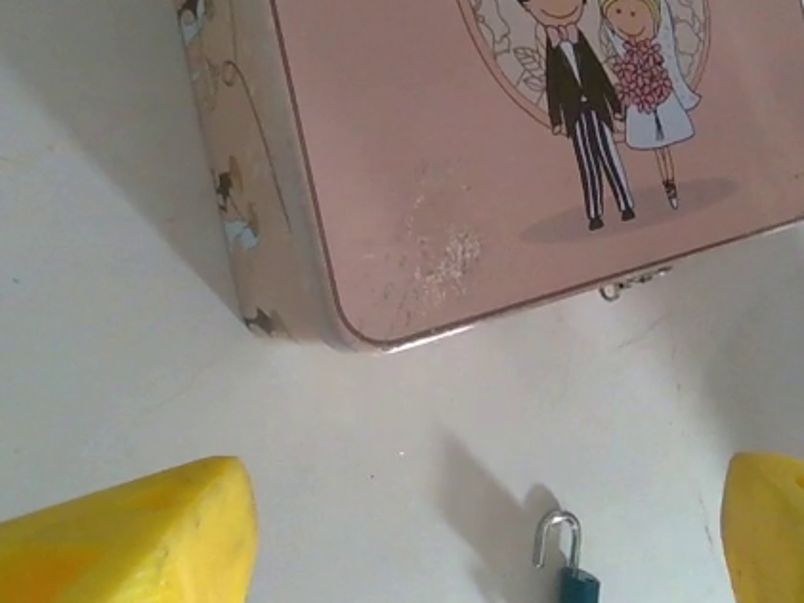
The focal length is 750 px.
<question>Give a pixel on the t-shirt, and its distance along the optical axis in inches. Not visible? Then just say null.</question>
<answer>null</answer>
